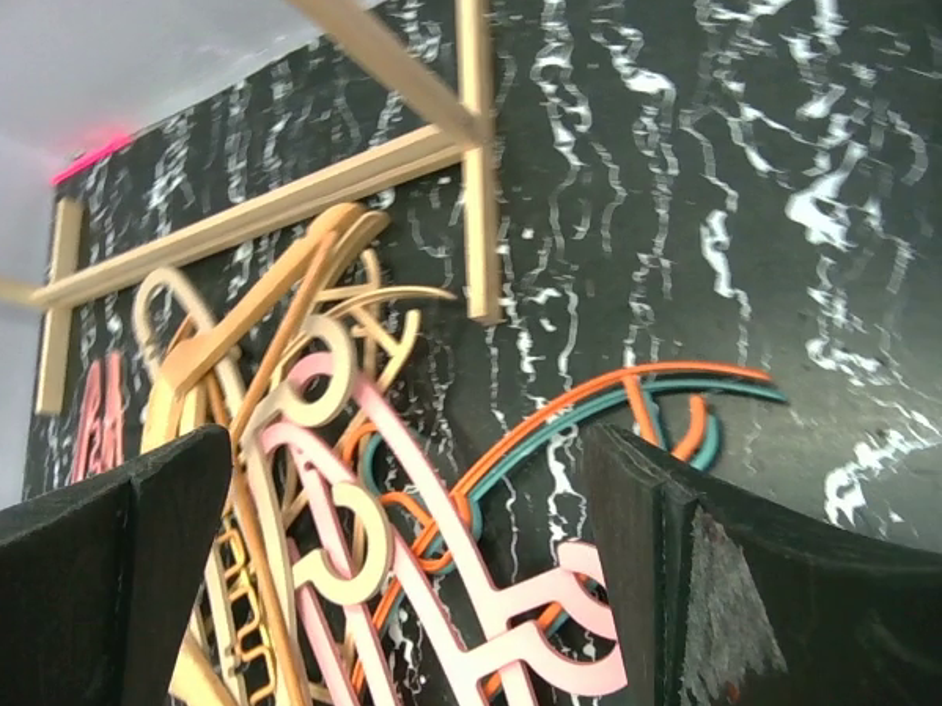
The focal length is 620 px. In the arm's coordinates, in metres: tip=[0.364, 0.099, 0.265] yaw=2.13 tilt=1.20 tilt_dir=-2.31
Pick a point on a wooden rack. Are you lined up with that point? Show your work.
Wooden rack: pixel (461, 131)
Where the gripper would land if lowered vertically: (667, 477)
Gap right in the image ≈ -0.104 m
Gap up in the image ≈ 0.236 m
Image right, in the arm's axes = (cos(yaw), sin(yaw)) = (cos(2.13), sin(2.13)) = (-0.531, 0.848)
Image up, in the arm's axes = (-sin(yaw), cos(yaw)) = (-0.848, -0.531)
Move = gap right × image right + gap up × image up = -0.104 × (-0.531, 0.848) + 0.236 × (-0.848, -0.531) = (-0.145, -0.214) m
Target = tip + move = (0.364, 0.099) + (-0.145, -0.214) = (0.219, -0.115) m
Length of the move = √((-0.145)² + (-0.214)²) = 0.258 m
Lined up (within 0.02 m)? 0.258 ≥ 0.02, so no
